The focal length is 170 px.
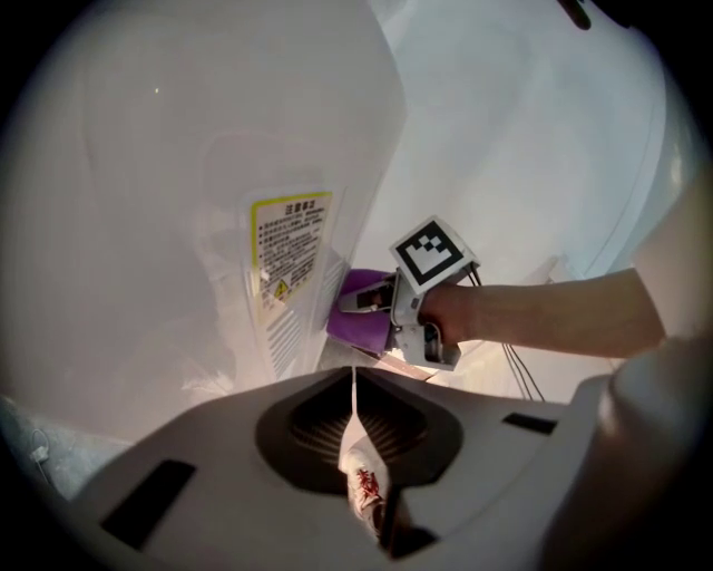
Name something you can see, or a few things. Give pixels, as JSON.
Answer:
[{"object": "yellow label", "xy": [290, 240]}]

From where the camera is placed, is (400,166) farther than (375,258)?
No

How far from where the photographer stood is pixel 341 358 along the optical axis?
2.536 ft

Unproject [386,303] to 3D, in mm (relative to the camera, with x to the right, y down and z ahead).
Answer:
(38, 23, 207)

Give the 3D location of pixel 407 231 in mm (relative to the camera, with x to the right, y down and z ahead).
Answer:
(148, -155, 456)

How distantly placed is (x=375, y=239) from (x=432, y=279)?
0.372m

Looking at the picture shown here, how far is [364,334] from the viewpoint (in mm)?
243

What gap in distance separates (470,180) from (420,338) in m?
0.409

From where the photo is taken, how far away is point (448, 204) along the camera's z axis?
1.239ft

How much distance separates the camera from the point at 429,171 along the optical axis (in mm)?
351

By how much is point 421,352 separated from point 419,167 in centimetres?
42.1

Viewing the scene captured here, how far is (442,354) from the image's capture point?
179mm

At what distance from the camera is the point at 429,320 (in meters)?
0.181

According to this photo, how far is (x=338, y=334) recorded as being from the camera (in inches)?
10.51

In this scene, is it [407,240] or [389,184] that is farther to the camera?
[389,184]

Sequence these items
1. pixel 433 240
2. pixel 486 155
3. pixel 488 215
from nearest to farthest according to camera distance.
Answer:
pixel 433 240 → pixel 486 155 → pixel 488 215

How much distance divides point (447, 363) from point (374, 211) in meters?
0.421

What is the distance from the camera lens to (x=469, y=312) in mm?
154
